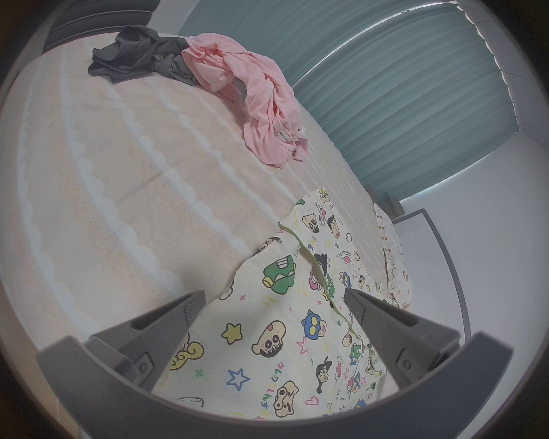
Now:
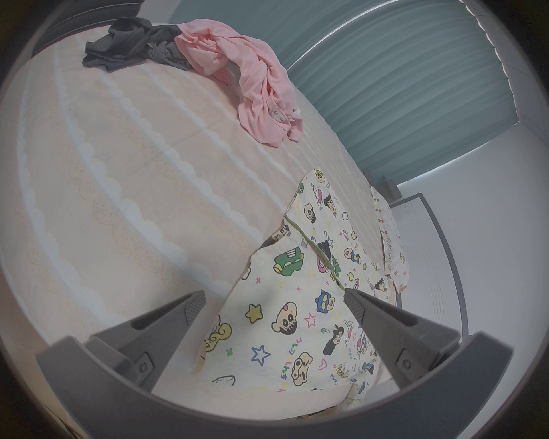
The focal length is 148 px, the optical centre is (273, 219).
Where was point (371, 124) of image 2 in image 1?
[374, 141]
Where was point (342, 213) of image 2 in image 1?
[346, 234]
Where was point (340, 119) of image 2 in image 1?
[343, 136]
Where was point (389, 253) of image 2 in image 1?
[392, 272]
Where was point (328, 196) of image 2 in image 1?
[332, 216]
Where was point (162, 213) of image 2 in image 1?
[159, 239]
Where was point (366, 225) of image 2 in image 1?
[369, 244]
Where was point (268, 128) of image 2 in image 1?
[273, 149]
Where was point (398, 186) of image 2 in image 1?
[401, 202]
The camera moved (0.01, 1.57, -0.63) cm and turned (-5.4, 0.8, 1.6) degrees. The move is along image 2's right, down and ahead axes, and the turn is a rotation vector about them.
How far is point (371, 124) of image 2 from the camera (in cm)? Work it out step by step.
Match in image 1: (374, 141)
Lens distortion: too large to triangulate
Depth: about 108.0 cm
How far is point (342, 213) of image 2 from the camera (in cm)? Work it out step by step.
Match in image 1: (346, 234)
Lens distortion: small
Without the rotation = (346, 234) rotated by (5.4, -0.8, -1.6) degrees = (343, 218)
Parallax in y = 218 - 213 = 5 px, too small to triangulate
Depth: about 38.6 cm
